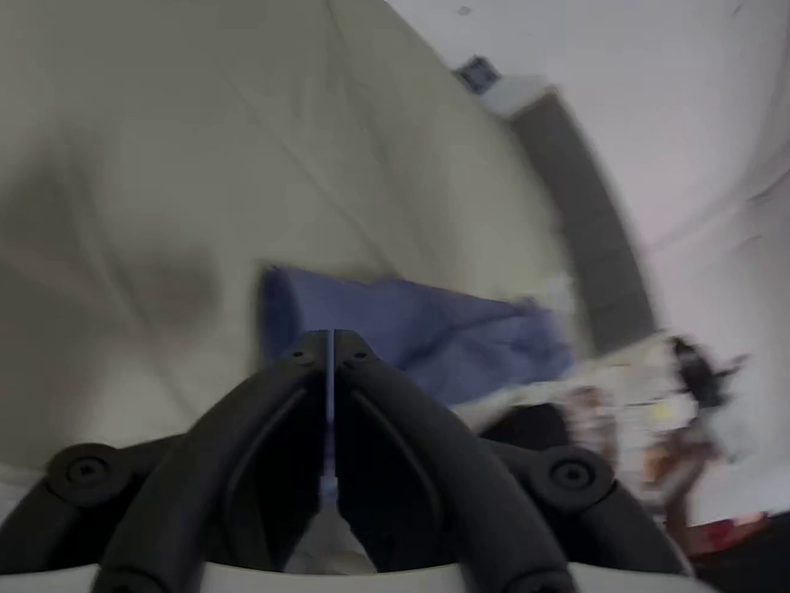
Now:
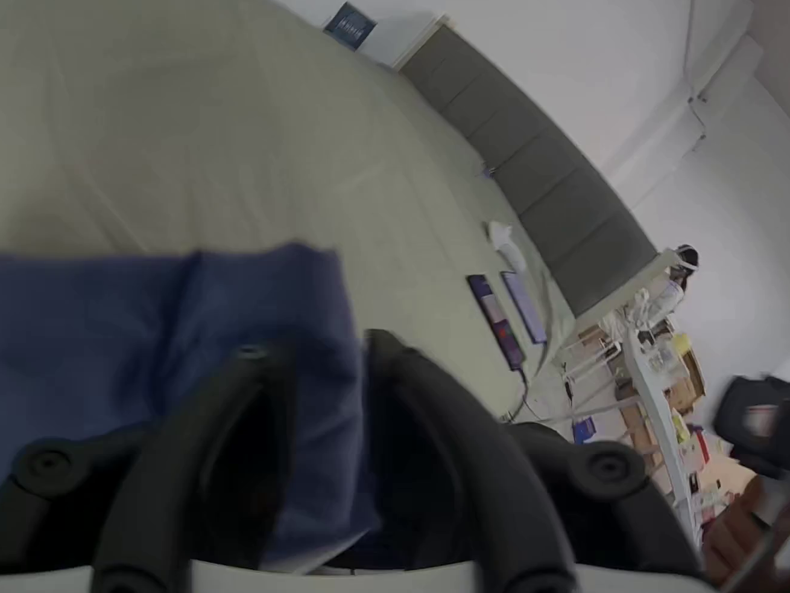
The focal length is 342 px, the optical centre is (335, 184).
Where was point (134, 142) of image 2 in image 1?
[424, 188]
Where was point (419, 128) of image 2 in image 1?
[520, 182]
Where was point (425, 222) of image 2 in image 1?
[522, 260]
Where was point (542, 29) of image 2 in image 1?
[633, 109]
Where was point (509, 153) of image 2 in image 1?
[581, 218]
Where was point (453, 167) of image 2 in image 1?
[538, 220]
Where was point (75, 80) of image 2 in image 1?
[391, 137]
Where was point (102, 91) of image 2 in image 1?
[403, 148]
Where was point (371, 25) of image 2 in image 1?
[496, 77]
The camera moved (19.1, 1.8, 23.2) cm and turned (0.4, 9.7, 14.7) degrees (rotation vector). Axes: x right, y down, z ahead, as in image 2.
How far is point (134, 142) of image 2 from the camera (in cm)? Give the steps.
In image 1: (424, 188)
Lens distortion: too large to triangulate
Depth ~ 22.7 cm
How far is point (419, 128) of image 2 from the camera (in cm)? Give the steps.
In image 1: (520, 182)
Lens distortion: too large to triangulate
Depth ~ 89.9 cm
